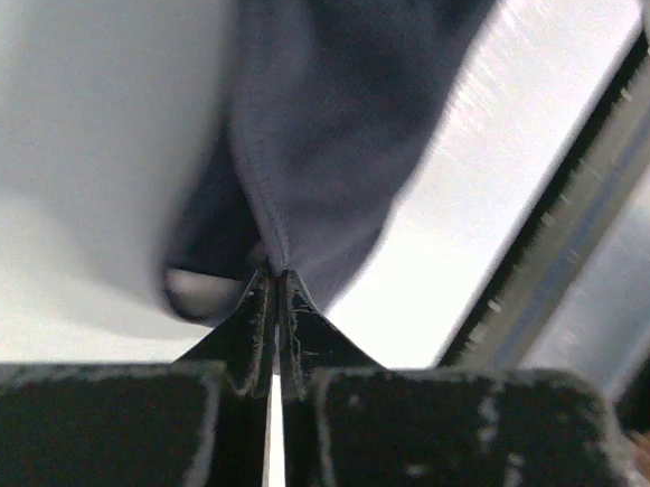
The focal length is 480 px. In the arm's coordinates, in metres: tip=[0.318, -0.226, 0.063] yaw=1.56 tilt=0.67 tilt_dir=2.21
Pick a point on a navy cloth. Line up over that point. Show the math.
Navy cloth: at (361, 19)
Where the gripper would land: (209, 216)
Error right in the image ≈ 0.071 m
Error up in the image ≈ 0.068 m
Image right, in the arm's axes = (cos(yaw), sin(yaw)) = (cos(1.56), sin(1.56)) = (0.011, 1.000)
Image up, in the arm's axes = (-sin(yaw), cos(yaw)) = (-1.000, 0.011)
Move = error right * image right + error up * image up = 0.071 * (0.011, 1.000) + 0.068 * (-1.000, 0.011) = (-0.067, 0.072) m
Target = tip + move = (0.318, -0.226) + (-0.067, 0.072) = (0.251, -0.154) m
Distance to move = sqrt((-0.067)^2 + 0.072^2) = 0.098 m
Already lined up (within 0.02 m)? 0.098 >= 0.02, so no
